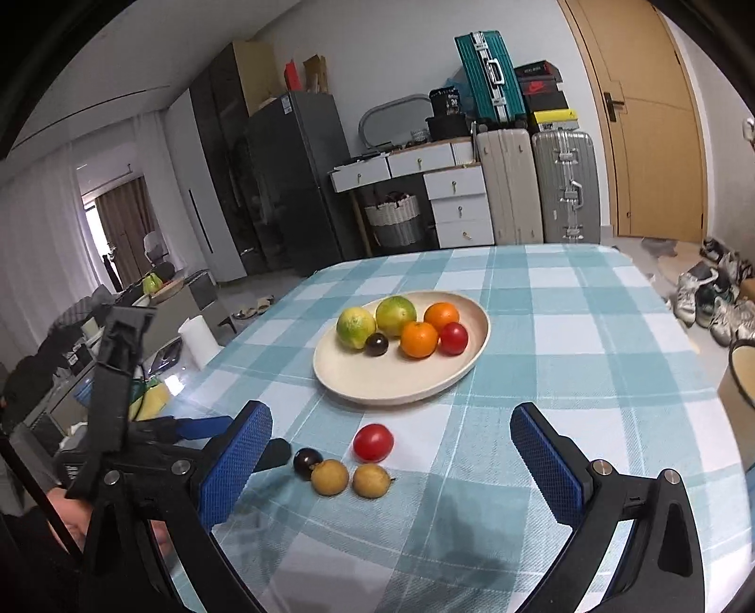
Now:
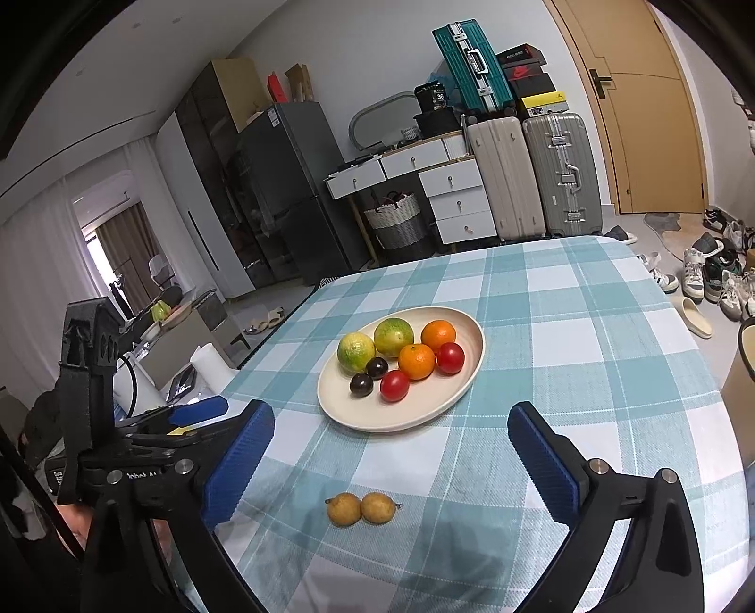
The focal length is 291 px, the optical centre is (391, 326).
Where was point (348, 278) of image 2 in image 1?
[347, 264]
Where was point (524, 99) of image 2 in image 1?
[536, 114]
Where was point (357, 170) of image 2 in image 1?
[362, 166]
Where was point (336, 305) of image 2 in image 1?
[333, 287]
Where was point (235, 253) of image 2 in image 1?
[231, 237]
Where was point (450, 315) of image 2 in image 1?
[454, 299]
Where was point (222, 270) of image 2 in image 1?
[216, 253]
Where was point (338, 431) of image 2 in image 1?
[331, 404]
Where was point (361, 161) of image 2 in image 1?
[368, 157]
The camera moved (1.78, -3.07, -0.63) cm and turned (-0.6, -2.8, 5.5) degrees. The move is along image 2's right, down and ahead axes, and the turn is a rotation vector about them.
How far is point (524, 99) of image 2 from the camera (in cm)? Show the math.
Match in image 1: (536, 114)
Lens distortion: too large to triangulate
Estimated depth ≈ 105.6 cm
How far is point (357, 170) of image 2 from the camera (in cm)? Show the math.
Match in image 1: (362, 166)
Lens distortion: too large to triangulate
Estimated depth ≈ 156.1 cm
